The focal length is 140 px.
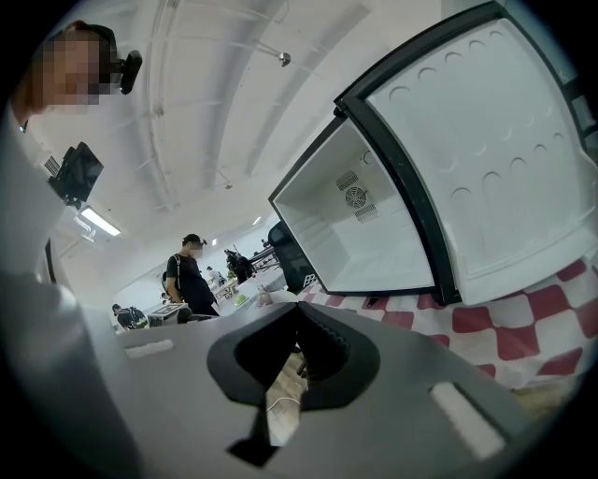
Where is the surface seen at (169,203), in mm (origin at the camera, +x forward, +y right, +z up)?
(3117, -3695, 960)

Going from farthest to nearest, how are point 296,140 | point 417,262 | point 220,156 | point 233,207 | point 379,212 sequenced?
point 233,207 → point 296,140 → point 220,156 → point 379,212 → point 417,262

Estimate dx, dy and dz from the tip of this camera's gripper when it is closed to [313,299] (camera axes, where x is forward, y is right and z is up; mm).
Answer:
(529, 72, -244)

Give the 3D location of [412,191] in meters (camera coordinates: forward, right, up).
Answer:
(0.188, 0.184, 0.075)

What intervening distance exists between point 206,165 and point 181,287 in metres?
3.125

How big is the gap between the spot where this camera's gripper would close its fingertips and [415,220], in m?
0.256

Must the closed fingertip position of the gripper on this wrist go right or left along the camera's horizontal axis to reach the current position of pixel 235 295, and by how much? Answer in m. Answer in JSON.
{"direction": "left", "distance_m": 0.799}

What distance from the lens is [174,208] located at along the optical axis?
346.6 centimetres

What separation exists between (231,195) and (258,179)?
110.5 cm

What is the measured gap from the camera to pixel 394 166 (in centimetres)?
19.1

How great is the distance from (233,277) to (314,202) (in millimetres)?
4082

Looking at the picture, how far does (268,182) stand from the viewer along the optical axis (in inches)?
198.36

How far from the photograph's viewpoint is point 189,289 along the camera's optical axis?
133.9 cm

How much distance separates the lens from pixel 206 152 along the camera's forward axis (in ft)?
8.738

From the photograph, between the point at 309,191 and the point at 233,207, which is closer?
the point at 309,191

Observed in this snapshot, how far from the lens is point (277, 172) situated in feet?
16.618

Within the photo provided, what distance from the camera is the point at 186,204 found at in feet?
12.198

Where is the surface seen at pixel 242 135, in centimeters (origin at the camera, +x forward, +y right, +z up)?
(279.3, -135.8, 242.4)

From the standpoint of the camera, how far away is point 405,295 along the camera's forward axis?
1.077 ft

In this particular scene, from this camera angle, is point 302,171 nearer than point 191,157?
Yes

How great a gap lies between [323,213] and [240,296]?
1143 mm

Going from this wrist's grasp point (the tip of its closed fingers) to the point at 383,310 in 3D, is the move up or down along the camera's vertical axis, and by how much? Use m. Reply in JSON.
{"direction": "down", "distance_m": 0.157}

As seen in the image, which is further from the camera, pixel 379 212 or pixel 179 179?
pixel 179 179

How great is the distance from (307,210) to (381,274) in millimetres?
379

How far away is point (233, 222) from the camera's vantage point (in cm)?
481.6

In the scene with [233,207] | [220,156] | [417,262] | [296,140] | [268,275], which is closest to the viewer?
[417,262]

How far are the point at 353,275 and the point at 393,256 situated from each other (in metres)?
0.167
